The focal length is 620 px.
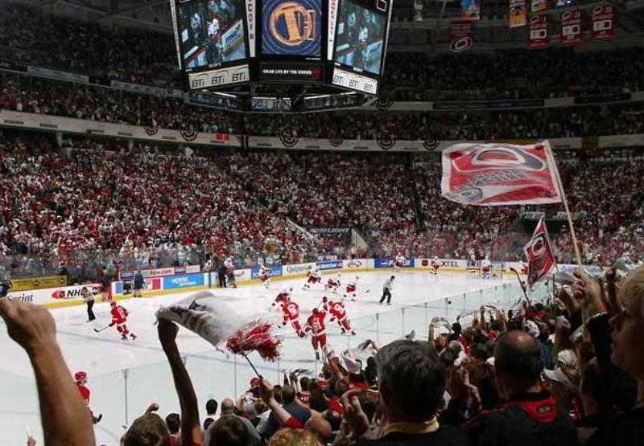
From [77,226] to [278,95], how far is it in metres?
14.1

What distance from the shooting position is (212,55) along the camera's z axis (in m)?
15.6

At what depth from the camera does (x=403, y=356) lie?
2.37 m

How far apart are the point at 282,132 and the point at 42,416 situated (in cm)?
4556

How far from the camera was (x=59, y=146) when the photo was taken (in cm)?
3519

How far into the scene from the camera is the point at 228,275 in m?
28.9

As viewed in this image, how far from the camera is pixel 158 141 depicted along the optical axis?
133ft

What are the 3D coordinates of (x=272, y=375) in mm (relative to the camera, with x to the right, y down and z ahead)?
(-935, 2889, 11742)

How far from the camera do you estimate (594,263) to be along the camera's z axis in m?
31.4

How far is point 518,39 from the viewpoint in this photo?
161ft

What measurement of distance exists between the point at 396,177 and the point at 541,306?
34.3 meters

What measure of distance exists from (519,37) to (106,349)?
4343cm

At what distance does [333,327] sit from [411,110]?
36291 millimetres

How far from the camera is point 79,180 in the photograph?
31281 millimetres

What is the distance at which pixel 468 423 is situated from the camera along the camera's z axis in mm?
2773

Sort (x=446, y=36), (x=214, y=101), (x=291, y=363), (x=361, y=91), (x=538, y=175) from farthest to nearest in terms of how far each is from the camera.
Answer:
1. (x=446, y=36)
2. (x=214, y=101)
3. (x=361, y=91)
4. (x=291, y=363)
5. (x=538, y=175)

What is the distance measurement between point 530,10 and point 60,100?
1016 inches

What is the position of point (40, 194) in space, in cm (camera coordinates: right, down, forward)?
(-1291, -129, 2852)

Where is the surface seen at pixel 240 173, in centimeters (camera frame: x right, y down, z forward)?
(-569, -342, 4325)

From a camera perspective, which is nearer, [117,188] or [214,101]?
[214,101]

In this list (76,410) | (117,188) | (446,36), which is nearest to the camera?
(76,410)

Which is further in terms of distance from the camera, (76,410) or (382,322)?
(382,322)

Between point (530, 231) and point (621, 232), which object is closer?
point (621, 232)
